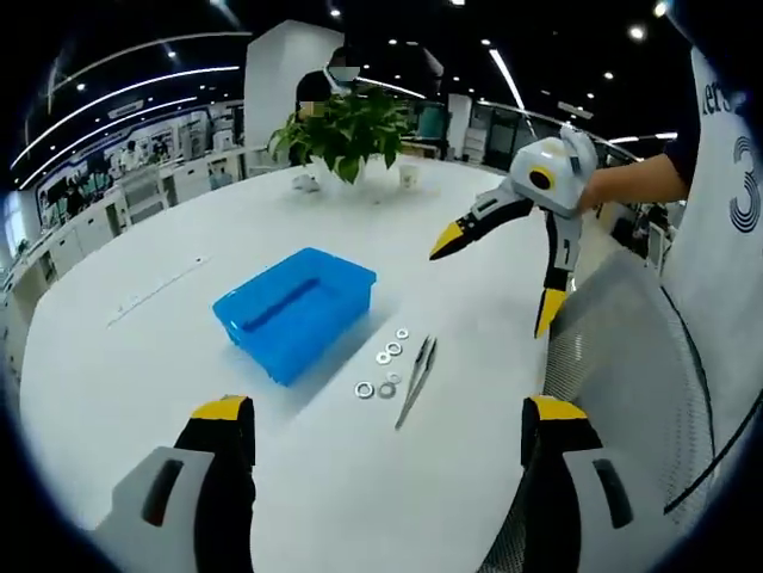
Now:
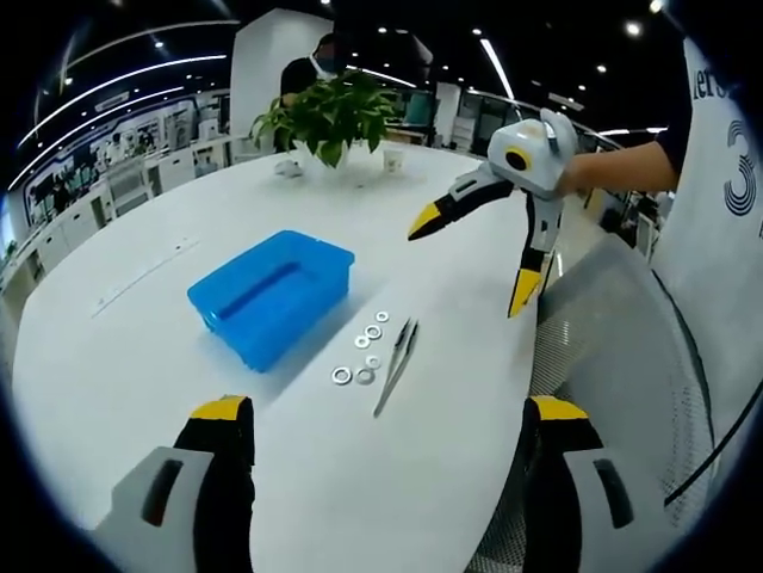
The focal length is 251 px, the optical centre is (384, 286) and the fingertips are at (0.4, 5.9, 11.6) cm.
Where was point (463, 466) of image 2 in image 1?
[478, 478]
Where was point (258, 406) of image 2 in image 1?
[281, 418]
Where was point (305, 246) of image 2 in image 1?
[327, 264]
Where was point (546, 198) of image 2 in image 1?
[567, 216]
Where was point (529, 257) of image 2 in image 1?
[554, 276]
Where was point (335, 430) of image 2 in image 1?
[357, 442]
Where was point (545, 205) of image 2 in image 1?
[566, 224]
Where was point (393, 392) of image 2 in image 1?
[413, 406]
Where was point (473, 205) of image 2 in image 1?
[494, 224]
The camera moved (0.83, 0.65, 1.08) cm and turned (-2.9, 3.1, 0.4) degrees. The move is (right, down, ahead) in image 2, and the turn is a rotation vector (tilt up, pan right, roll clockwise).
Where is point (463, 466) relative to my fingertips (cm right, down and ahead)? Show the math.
Match in image 1: (478, 478)
Lens distortion: too large to triangulate
Depth by eye ≈ 15.9 cm
Right of the camera ≈ 6.4 cm
Down from the camera ≈ 14.7 cm
From the fingertips = (right, down, depth) - fingertips = (6.4, 14.7, 15.9) - (0.4, 5.9, 11.6) = (6.0, 8.8, 4.3) cm
Would the fingertips close on that exact spot? no
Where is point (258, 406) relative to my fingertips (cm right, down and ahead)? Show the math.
Match in image 1: (281, 418)
Lens distortion: too large to triangulate
Depth by eye ≈ 18.5 cm
Right of the camera ≈ -11.3 cm
Down from the camera ≈ 10.8 cm
From the fingertips = (right, down, depth) - fingertips = (-11.3, 10.8, 18.5) - (0.4, 5.9, 11.6) = (-11.7, 4.9, 6.9) cm
Would the fingertips close on that exact spot? no
